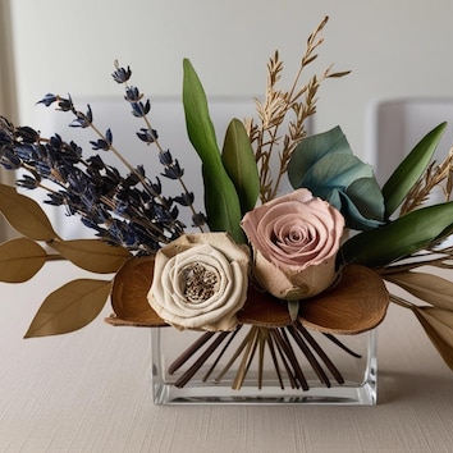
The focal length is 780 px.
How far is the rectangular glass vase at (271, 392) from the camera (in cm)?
67.0
